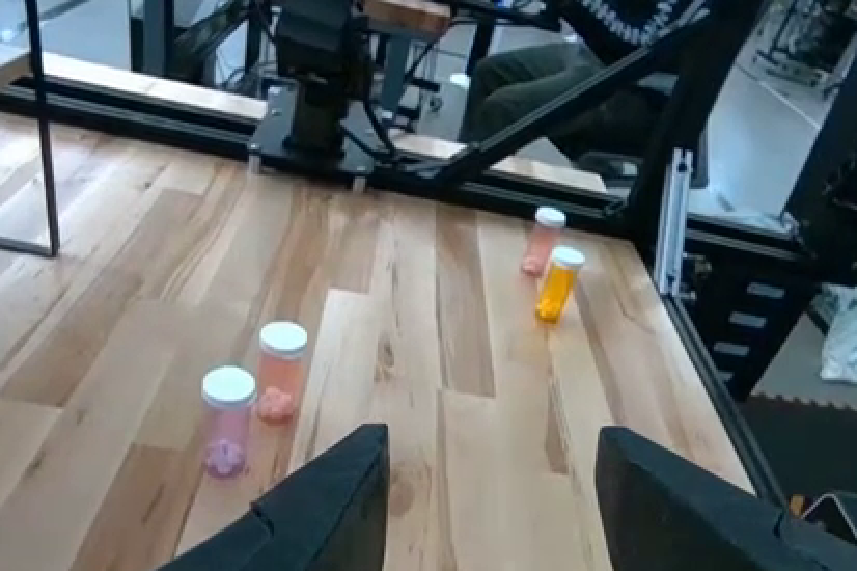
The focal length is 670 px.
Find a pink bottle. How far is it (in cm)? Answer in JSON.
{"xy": [553, 225], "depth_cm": 61.4}
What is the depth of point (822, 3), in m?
5.078
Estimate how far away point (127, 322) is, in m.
0.457
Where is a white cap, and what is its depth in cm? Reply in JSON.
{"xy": [229, 385], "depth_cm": 34.3}
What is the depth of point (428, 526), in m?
0.379
